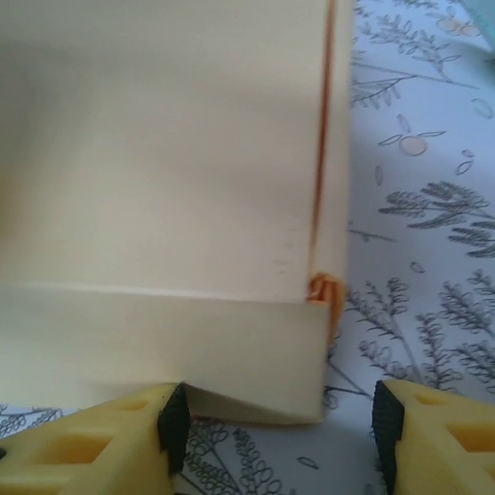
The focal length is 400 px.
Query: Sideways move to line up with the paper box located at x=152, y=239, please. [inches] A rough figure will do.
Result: 1 inch to the left.
